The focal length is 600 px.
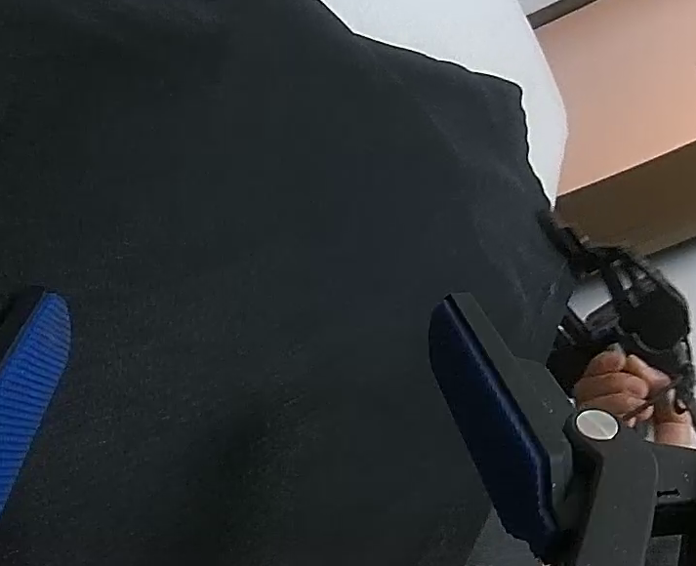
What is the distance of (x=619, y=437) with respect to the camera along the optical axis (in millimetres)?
78

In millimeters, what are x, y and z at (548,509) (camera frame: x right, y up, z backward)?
(27, -31, -72)

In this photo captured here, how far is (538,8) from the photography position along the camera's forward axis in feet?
8.81

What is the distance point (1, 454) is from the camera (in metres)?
0.08

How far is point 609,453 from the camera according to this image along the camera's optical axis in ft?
0.25

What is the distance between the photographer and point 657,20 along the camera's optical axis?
2.56 m

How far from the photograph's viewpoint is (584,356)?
0.45 meters

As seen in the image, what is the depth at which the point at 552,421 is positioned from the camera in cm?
8.5

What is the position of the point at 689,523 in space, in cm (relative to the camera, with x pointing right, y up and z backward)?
(5.3, -3.9, -7.6)

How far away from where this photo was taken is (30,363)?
0.09 meters

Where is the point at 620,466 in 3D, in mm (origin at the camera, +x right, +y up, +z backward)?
(37, -26, -73)

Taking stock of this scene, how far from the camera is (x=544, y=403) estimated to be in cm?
8.9
